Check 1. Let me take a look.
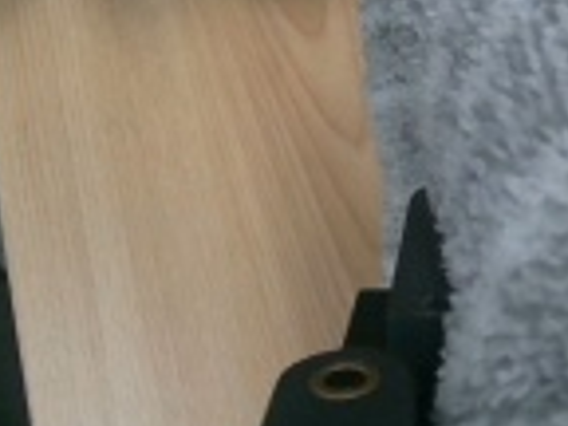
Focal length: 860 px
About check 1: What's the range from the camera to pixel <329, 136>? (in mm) 243
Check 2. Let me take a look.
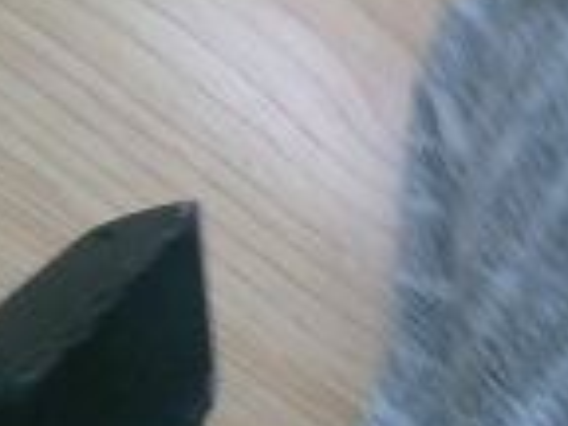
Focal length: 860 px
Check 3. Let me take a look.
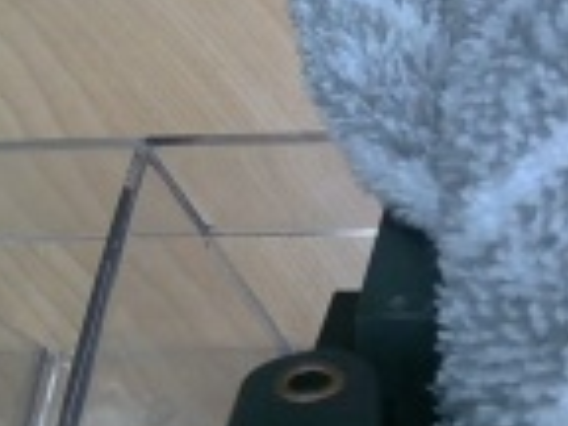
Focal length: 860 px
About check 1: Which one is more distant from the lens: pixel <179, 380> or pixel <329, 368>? pixel <179, 380>
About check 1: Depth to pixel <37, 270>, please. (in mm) 249
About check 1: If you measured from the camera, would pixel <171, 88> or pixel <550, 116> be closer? pixel <550, 116>
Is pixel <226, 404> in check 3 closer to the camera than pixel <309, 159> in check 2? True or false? False.
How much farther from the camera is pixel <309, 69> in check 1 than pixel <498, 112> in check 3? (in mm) 178
